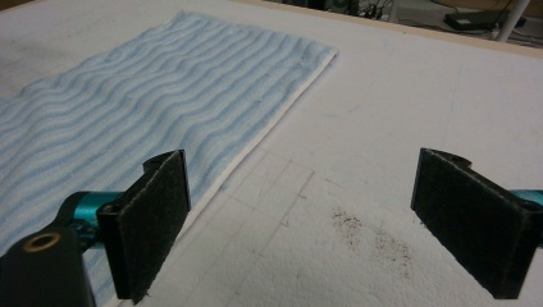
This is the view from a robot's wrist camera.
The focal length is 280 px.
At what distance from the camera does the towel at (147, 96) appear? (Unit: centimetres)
27 centimetres
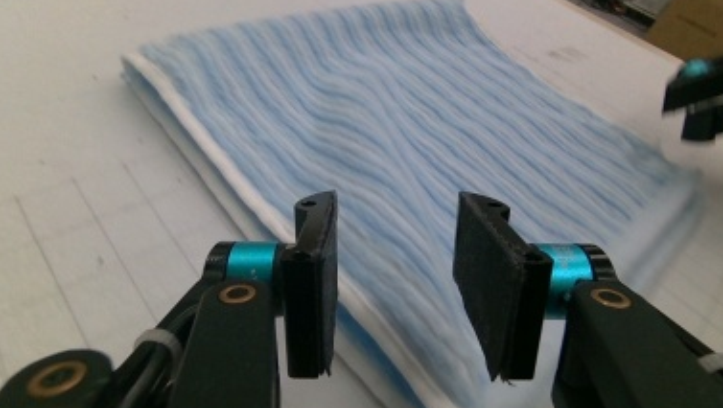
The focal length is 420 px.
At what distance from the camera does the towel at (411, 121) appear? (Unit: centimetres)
25 centimetres
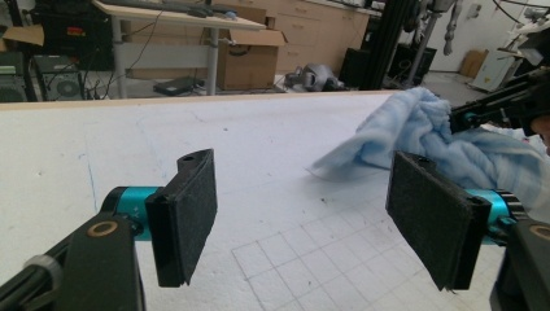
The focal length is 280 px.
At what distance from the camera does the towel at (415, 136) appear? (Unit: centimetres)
30 centimetres
